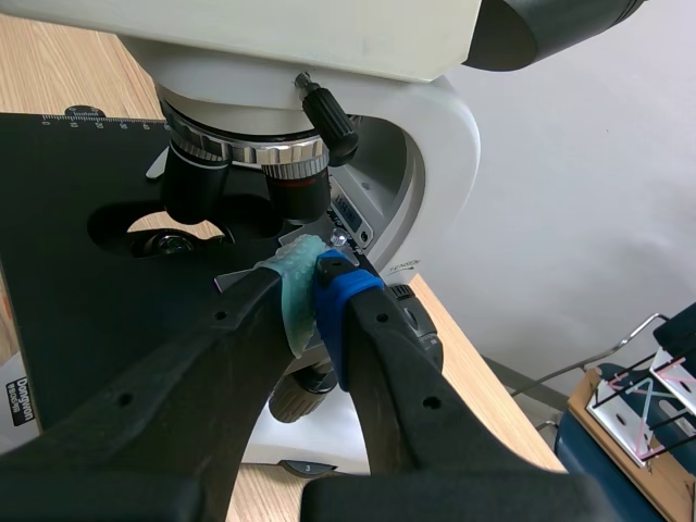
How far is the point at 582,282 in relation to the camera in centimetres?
124.8

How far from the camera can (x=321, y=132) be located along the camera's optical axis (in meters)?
0.10

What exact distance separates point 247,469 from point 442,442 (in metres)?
0.28

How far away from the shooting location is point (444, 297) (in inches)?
52.38

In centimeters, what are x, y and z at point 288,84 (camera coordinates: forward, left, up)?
(11.1, 1.7, 4.6)

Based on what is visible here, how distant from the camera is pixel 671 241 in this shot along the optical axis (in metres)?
1.14

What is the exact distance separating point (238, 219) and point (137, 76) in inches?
17.83

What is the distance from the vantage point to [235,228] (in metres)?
0.20

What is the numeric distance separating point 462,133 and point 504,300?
1242 mm

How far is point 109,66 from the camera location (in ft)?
1.72

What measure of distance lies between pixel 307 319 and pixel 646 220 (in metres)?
1.26

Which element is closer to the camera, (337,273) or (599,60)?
(337,273)

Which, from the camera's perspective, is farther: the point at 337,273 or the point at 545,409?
the point at 545,409

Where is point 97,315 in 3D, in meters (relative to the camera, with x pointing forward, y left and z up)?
(0.134, 0.082, -0.018)

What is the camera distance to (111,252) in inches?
6.39

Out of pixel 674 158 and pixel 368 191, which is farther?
pixel 674 158

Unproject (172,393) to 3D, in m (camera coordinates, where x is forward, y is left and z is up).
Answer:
(0.068, 0.029, -0.022)

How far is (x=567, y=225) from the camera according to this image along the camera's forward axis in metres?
1.15

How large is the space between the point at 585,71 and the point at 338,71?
3.291 feet

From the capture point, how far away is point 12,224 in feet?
0.46

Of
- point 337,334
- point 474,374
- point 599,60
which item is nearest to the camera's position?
point 337,334

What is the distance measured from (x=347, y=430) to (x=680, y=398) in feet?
3.09

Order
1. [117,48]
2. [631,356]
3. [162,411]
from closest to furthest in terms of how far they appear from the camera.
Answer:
[162,411] → [117,48] → [631,356]
